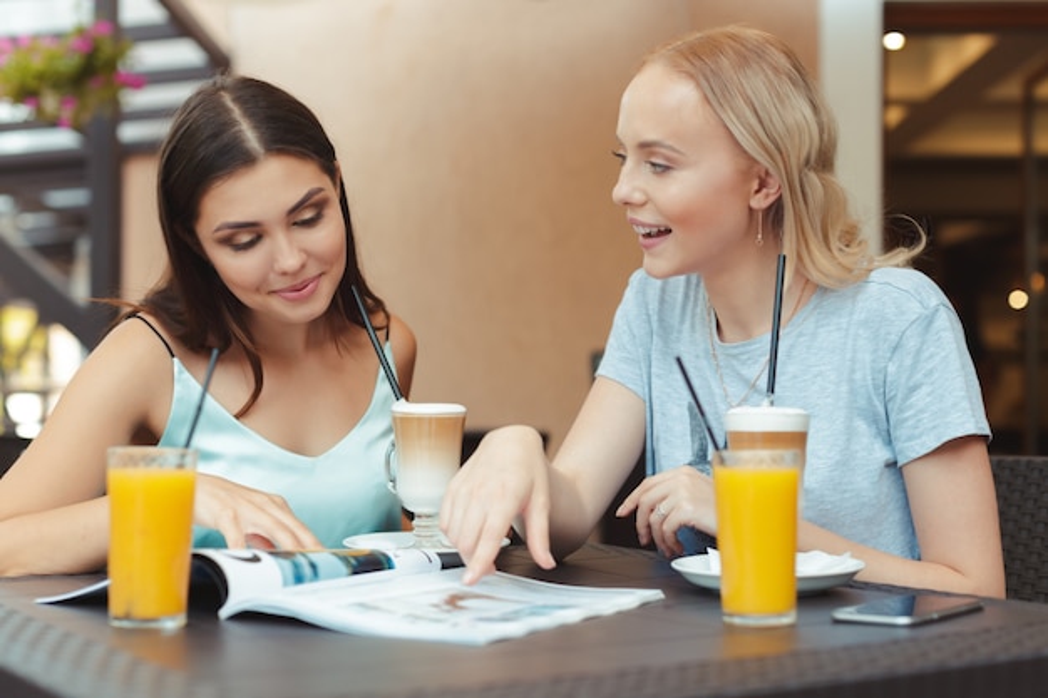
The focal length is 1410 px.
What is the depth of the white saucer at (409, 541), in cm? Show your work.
Opposite edges: (343, 540), (510, 542)
True size ~ 20.1 cm
Size in pixels = sqrt((510 - 343)**2 + (542 - 540)**2) = 167 px
Depth = focal length * true size / size in pixels = 1410 * 20.1 / 167 = 169.7 cm
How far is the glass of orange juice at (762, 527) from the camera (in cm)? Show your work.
Opposite edges: (756, 450), (756, 625)
True size ~ 14.4 cm
Size in pixels = 625 - 450 = 175 px
Depth = focal length * true size / size in pixels = 1410 * 14.4 / 175 = 116.0 cm
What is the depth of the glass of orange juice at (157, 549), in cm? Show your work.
Opposite edges: (151, 447), (151, 628)
True size ~ 14.8 cm
Size in pixels = 628 - 447 = 181 px
Depth = focal length * true size / size in pixels = 1410 * 14.8 / 181 = 115.3 cm
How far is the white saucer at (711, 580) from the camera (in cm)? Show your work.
Opposite edges: (672, 569), (861, 569)
True size ~ 17.7 cm
Size in pixels = 861 - 672 = 189 px
Depth = focal length * true size / size in pixels = 1410 * 17.7 / 189 = 132.0 cm
